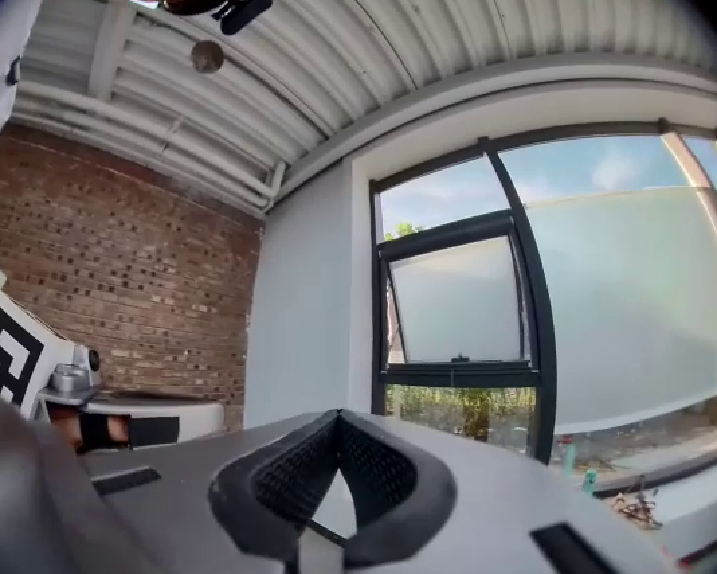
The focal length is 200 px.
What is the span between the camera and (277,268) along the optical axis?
1.663 meters

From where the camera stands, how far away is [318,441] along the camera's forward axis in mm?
78

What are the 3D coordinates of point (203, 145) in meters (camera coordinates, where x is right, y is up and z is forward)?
(-1.411, 1.383, 1.430)

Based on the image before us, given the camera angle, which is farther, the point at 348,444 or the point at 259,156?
the point at 259,156

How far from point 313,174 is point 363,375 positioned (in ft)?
5.573

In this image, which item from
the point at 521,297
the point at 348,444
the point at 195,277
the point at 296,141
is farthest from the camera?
the point at 296,141

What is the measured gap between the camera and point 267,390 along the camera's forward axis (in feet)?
4.314

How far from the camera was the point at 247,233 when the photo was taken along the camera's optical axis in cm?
186.0

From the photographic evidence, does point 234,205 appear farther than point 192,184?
Yes

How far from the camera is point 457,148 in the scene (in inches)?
52.78

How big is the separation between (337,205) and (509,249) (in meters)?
1.156

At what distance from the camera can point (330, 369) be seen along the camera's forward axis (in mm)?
1054

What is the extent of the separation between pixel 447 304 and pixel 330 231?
0.932m

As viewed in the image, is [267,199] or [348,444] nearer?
[348,444]

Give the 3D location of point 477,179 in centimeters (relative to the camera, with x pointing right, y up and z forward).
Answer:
(84.5, 77.5, 128.9)

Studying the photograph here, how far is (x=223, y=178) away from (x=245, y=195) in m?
0.240

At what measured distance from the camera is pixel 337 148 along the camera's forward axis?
1.476 meters

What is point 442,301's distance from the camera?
134.1 centimetres

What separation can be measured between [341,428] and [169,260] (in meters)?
1.835

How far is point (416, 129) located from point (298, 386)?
1.881 m

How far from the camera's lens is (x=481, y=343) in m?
1.216

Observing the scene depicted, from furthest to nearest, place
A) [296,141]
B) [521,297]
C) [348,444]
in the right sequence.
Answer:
[296,141], [521,297], [348,444]

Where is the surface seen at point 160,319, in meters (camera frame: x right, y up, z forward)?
(-1.417, -0.194, 1.067)
